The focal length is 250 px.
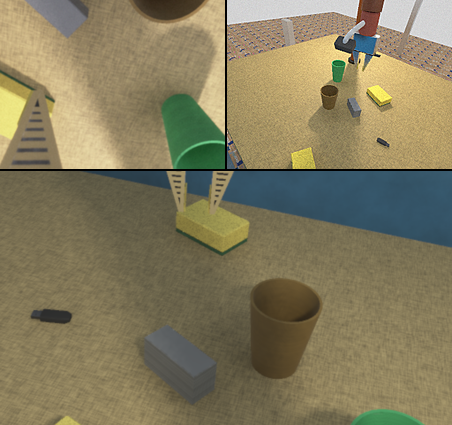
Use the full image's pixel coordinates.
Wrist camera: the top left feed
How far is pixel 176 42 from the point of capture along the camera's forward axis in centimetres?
34.1

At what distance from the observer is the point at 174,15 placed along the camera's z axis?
0.767 ft

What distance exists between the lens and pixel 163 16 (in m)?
0.235

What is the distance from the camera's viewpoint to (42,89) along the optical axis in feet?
1.198

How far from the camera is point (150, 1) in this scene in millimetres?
263

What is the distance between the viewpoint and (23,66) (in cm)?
34.4

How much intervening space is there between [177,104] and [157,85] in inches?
1.55

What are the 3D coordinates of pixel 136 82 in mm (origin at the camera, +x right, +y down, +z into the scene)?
(34, -3, 368)

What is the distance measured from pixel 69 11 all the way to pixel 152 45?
0.126m

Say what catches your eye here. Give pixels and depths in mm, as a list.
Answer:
- sponge (1, 98): 327 mm

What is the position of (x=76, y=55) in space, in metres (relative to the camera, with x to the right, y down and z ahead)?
(-0.049, -0.039, 0.341)

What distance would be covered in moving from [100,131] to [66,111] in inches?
2.60

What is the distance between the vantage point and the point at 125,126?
0.409 m

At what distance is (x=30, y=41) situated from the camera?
32.7cm
